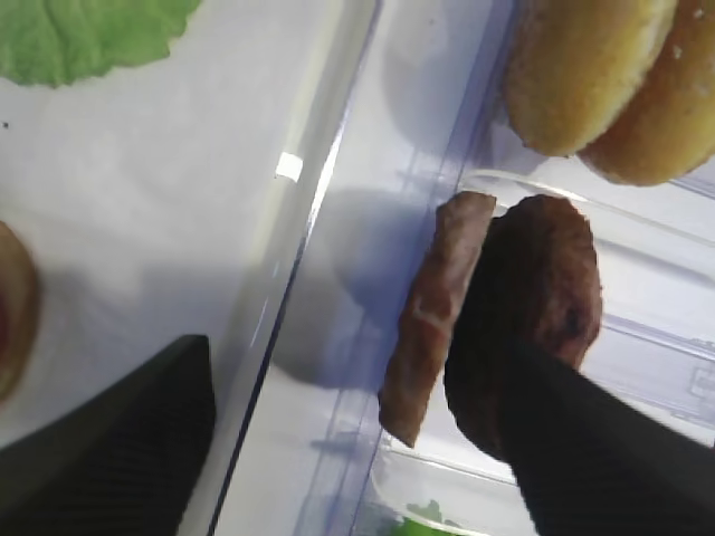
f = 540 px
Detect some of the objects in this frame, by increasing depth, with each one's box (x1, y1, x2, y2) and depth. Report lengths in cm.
bread bun: [504, 0, 677, 156]; 16.5 cm
round brown food item: [444, 195, 602, 459]; 16.9 cm
bread bun: [580, 0, 715, 185]; 17.0 cm
round brown food item: [0, 222, 40, 401]; 20.9 cm
green lettuce leaf: [0, 0, 201, 87]; 21.7 cm
white tray: [0, 0, 375, 534]; 22.6 cm
clear plastic container: [277, 0, 715, 536]; 25.8 cm

